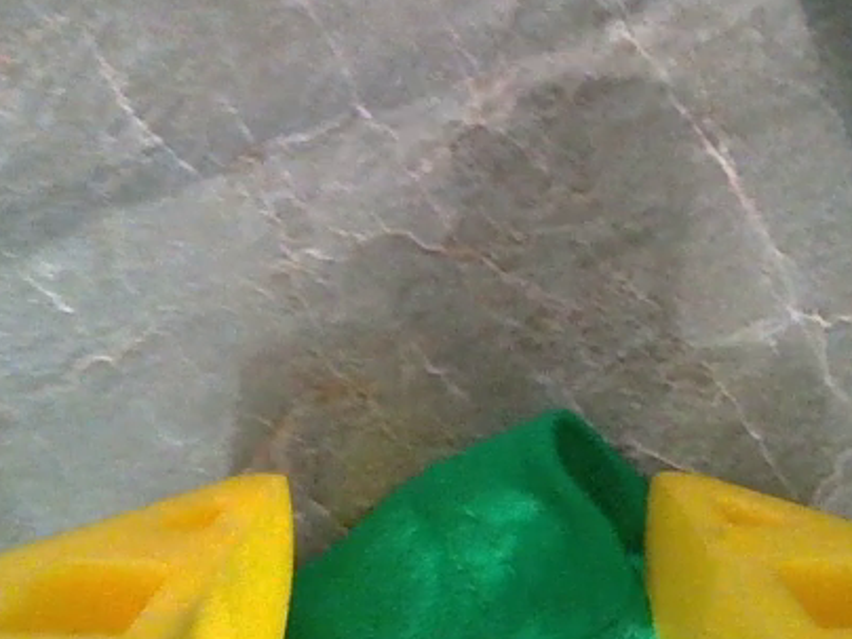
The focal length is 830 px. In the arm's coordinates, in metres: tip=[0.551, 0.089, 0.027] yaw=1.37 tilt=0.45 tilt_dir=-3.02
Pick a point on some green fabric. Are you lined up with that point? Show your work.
Green fabric: pixel (488, 591)
Going straight down, the gripper lands at: (469, 509)
Offset right in the image ≈ 0.002 m
Offset up in the image ≈ -0.009 m
Image right, in the arm's axes = (cos(yaw), sin(yaw)) = (cos(1.37), sin(1.37)) = (0.199, 0.980)
Image up, in the arm's axes = (-sin(yaw), cos(yaw)) = (-0.980, 0.199)
Move = offset right × image right + offset up × image up = 0.002 × (0.199, 0.980) + (-0.009) × (-0.980, 0.199) = (0.009, 0.000) m
Goal = tip + move = (0.551, 0.089) + (0.009, 0.000) = (0.560, 0.089) m
Length of the move = √(0.009² + 0.000²) = 0.009 m
Lined up (within 0.02 m)? 0.009 < 0.02, so yes
